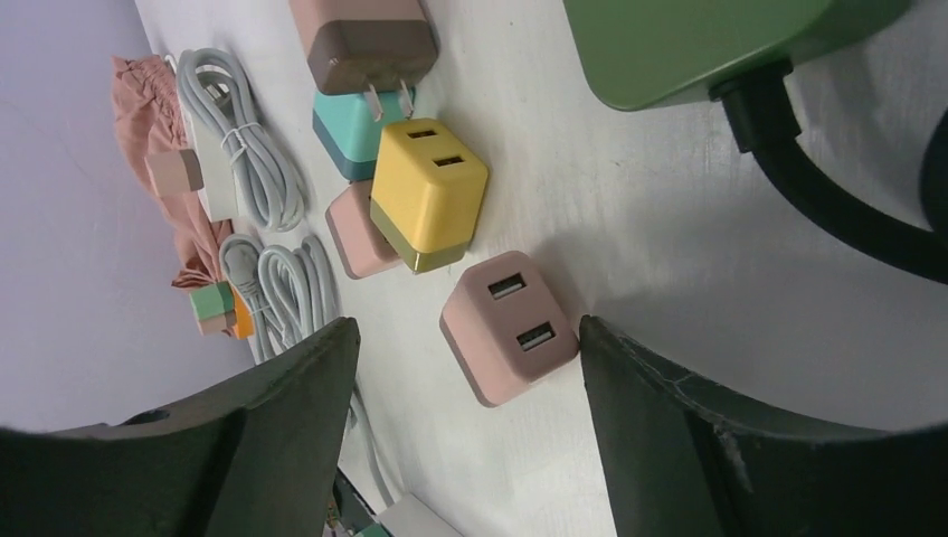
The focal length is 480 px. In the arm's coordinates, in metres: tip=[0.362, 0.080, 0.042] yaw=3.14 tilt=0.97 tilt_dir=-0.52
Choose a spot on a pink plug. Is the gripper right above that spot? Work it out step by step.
Pink plug: at (504, 323)
Where the gripper would land: (471, 322)
Offset right in the image ≈ 0.010 m
Offset up in the image ≈ 0.003 m
Image right, in the arm's axes = (cos(yaw), sin(yaw)) = (cos(3.14), sin(3.14)) = (-1.000, 0.002)
Image up, in the arm's axes = (-sin(yaw), cos(yaw)) = (-0.002, -1.000)
Move = offset right * image right + offset up * image up = 0.010 * (-1.000, 0.002) + 0.003 * (-0.002, -1.000) = (-0.010, -0.003) m
Goal = tip + move = (0.362, 0.080) + (-0.010, -0.003) = (0.352, 0.077) m
Length of the move = sqrt((-0.010)^2 + (-0.003)^2) = 0.010 m
Lined up (within 0.02 m)? 0.010 < 0.02, so yes
